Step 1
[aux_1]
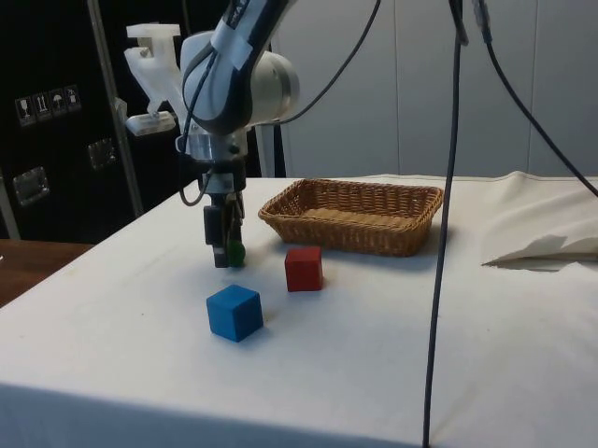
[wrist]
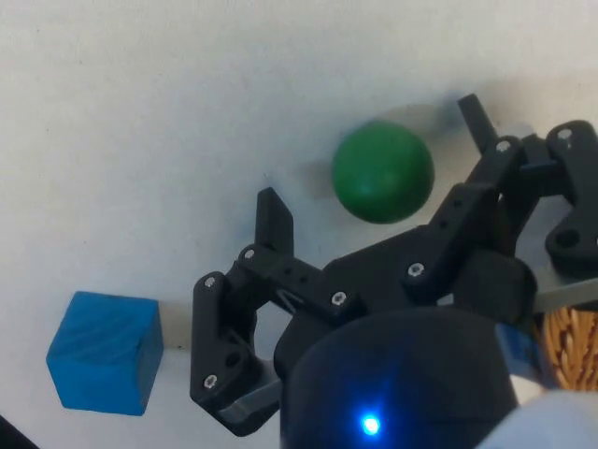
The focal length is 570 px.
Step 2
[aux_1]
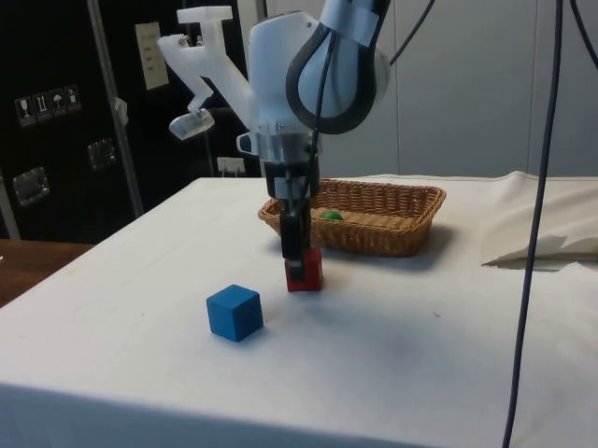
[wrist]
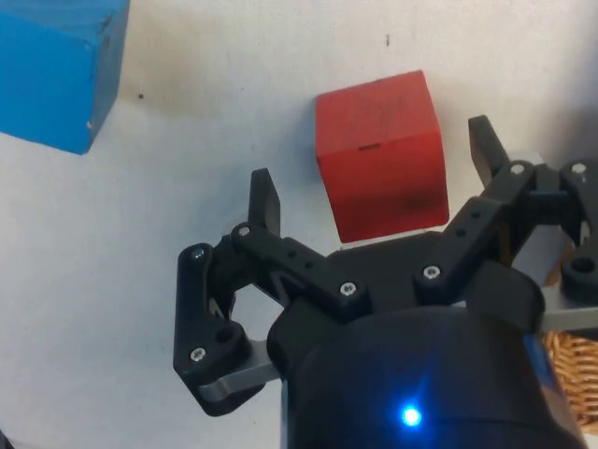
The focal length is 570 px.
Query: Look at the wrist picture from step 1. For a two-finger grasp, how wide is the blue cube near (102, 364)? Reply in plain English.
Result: That'd be about 0.068 m.
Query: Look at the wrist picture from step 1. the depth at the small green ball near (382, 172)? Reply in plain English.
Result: Depth: 0.221 m.
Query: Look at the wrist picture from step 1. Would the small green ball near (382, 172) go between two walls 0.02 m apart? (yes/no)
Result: No.
